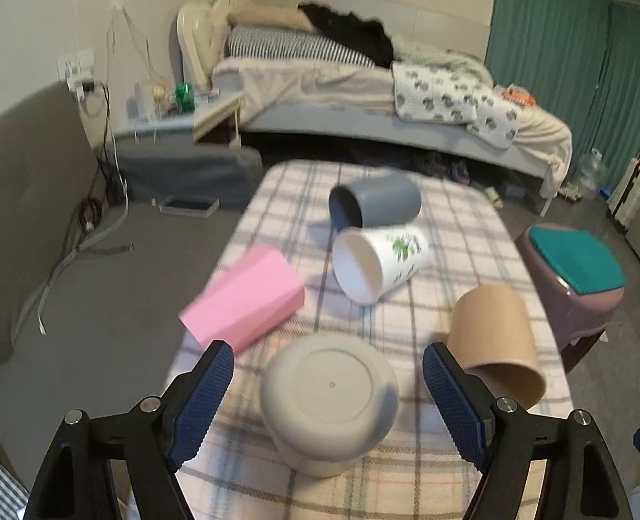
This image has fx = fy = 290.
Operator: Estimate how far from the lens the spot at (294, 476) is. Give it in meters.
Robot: 0.166 meters.
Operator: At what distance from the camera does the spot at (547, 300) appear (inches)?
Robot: 16.5 inches.
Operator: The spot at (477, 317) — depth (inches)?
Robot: 7.7 inches.
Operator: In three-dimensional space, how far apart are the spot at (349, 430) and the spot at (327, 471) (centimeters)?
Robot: 5.4 centimeters.
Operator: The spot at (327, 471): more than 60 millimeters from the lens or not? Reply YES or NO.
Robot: YES.
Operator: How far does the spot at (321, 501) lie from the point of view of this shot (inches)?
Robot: 6.0 inches.
